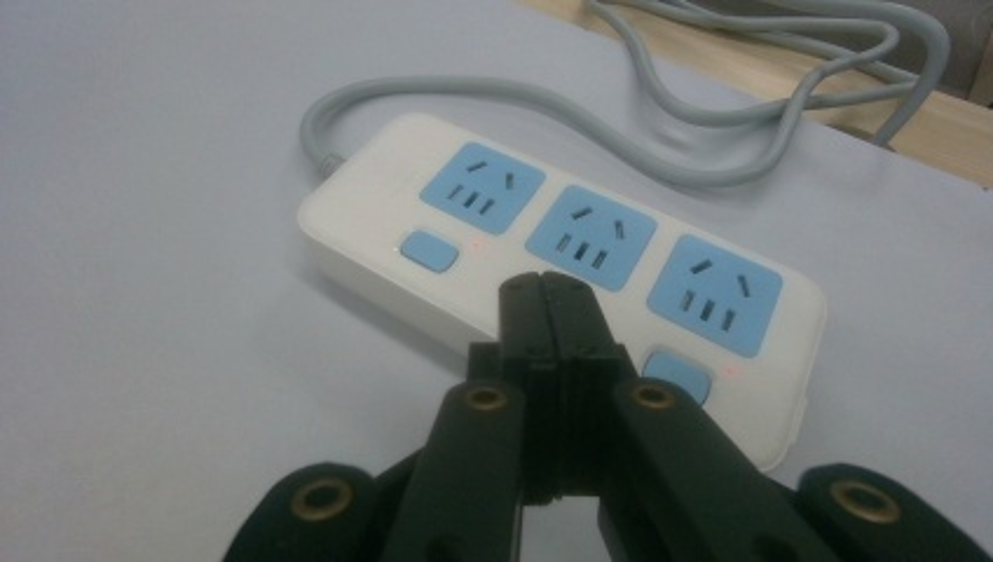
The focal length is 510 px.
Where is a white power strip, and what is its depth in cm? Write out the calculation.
Location: (387, 249)
Endpoints: (325, 183), (807, 385)
Apparent size = sqrt((807 - 325)**2 + (385 - 183)**2) = 523 px
True size ~ 16.5 cm
Depth = focal length * true size / apparent size = 510 * 16.5 / 523 = 16.1 cm
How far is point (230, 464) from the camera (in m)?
0.156
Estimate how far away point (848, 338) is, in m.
0.182
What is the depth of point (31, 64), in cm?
26.3
